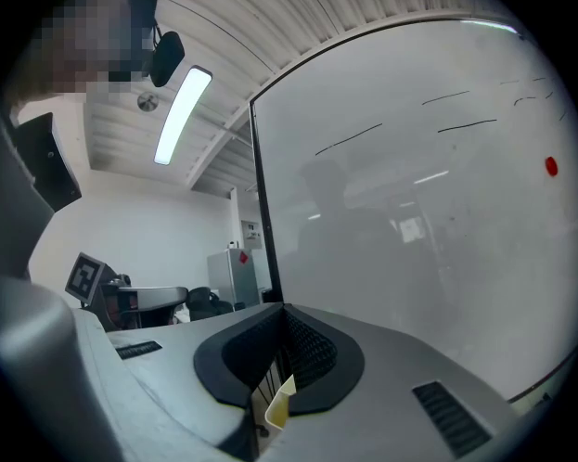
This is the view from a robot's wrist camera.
Say the depth of the spot at x=326, y=292. Report lengths in centimeters.
=> ~21.7cm
Compare the depth of the spot at x=231, y=293 and the spot at x=321, y=173; which is closer to the camera?
=> the spot at x=321, y=173
Which has more distance from the camera: the spot at x=240, y=281 or the spot at x=333, y=256?
=> the spot at x=240, y=281
What's the range from the camera to the spot at x=326, y=121 (centimeters)?
=> ~24.5cm
Any idea how far the spot at x=321, y=173 is from the spot at x=231, y=293 (centimeters)?
=> ~230.3cm
How much distance separates the camera from the spot at x=169, y=223 (centimeters)?
=> ~210.2cm
